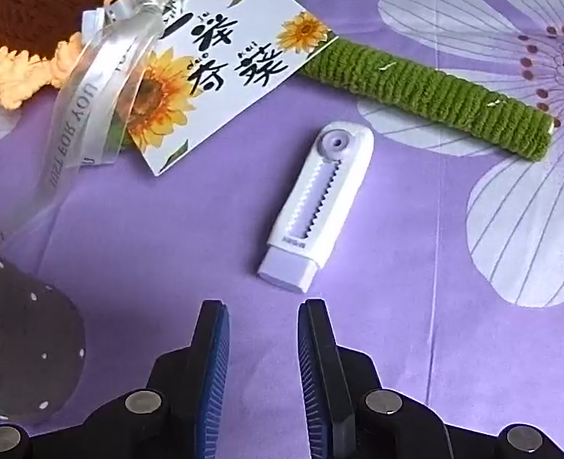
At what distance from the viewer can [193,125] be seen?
0.209m

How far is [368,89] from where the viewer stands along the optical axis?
0.203m

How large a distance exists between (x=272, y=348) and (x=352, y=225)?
60mm

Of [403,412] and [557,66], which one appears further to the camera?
[557,66]

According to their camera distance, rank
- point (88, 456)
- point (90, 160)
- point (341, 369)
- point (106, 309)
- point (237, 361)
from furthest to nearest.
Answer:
point (90, 160) > point (106, 309) > point (237, 361) > point (341, 369) > point (88, 456)

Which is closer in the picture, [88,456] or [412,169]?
[88,456]

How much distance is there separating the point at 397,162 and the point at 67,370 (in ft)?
0.559

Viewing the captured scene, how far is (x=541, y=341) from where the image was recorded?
0.496 ft

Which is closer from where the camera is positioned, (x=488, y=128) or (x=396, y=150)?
(x=488, y=128)

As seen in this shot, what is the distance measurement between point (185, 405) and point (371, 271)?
0.115m

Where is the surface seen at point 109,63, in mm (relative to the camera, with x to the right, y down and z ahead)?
(-81, -77, 200)

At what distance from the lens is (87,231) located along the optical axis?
224 millimetres

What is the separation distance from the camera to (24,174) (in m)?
0.259

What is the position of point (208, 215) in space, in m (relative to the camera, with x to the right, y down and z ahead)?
(-0.034, -0.006, 0.211)

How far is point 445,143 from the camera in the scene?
0.648 ft

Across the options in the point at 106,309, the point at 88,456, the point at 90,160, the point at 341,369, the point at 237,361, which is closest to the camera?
the point at 88,456

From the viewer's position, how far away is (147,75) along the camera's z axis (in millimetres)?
224

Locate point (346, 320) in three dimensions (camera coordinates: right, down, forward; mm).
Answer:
(25, 35, 175)

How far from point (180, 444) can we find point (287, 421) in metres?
0.096

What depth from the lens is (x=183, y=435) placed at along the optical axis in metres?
0.075

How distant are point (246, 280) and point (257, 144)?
0.069 metres

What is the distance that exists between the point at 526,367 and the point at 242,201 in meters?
0.139

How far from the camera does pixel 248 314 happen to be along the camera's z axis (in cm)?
18.5
